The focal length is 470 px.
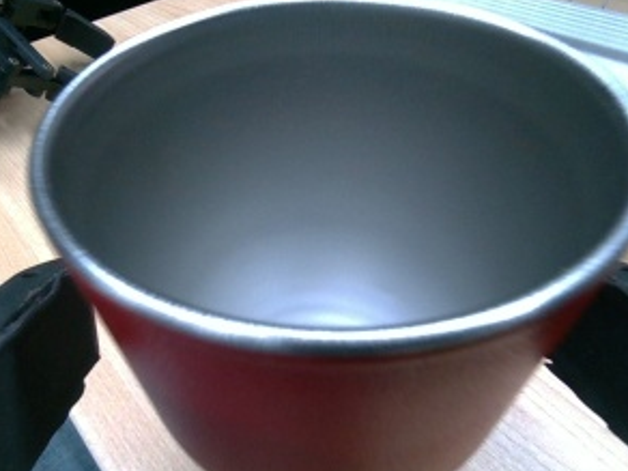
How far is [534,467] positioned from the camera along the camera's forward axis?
16.0 cm

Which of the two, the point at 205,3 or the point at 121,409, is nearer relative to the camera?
the point at 121,409

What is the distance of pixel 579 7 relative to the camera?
38.5 cm

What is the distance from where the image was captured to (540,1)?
0.397 meters

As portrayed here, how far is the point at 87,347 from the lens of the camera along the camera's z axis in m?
0.082

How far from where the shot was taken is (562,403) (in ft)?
0.577

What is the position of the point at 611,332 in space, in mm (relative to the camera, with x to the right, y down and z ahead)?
(47, 15, 78)

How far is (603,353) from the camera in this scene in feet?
0.263

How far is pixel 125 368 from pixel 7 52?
20.1cm

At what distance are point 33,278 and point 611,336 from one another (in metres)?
0.095

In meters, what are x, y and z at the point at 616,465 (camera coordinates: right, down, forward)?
(0.099, 0.076, 0.161)

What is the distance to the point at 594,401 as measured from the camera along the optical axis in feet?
0.270

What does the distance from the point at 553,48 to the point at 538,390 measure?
14.0cm

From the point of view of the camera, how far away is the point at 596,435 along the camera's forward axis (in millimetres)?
168

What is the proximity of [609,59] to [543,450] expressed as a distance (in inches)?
10.91
